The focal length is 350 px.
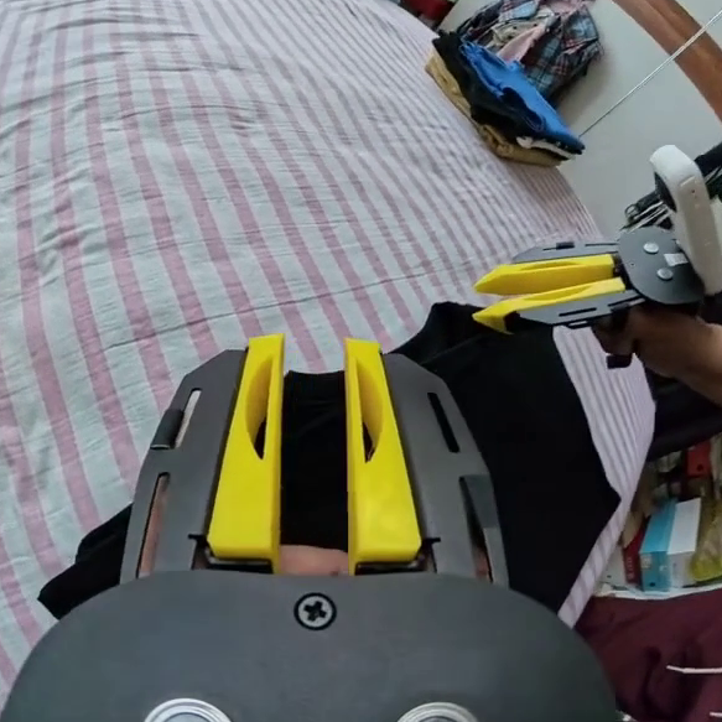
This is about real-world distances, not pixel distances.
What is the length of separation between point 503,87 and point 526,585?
0.815m

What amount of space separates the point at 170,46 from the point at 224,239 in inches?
13.80

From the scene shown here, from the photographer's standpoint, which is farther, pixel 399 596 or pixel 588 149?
pixel 588 149

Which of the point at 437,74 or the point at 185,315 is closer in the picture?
the point at 185,315

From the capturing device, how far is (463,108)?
0.656 metres

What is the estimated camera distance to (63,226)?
19.8cm

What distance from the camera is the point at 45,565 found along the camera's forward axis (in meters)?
0.137

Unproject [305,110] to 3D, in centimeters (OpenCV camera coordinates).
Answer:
(-6.2, -32.7, 38.2)

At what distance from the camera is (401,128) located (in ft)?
1.615

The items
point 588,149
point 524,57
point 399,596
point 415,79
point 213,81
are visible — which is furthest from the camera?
point 588,149

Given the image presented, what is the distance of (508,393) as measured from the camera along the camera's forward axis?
37.9 cm

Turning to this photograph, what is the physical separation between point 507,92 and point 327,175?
502mm

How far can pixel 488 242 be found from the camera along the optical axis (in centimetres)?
49.2

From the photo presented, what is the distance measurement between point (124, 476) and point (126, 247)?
0.566ft

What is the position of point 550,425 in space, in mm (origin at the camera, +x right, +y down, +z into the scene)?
(238, 81, 405)

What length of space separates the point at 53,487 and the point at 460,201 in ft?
1.912

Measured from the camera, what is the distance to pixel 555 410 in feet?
1.372

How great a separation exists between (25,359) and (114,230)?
0.123m

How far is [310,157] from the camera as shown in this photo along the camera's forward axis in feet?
1.163

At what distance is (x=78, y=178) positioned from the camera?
0.691 feet

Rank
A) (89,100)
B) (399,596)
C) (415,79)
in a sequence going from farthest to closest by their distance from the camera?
(415,79), (89,100), (399,596)

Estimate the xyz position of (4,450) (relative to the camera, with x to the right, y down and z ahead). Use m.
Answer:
(-0.226, 0.064, 0.143)

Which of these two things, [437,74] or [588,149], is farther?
[588,149]
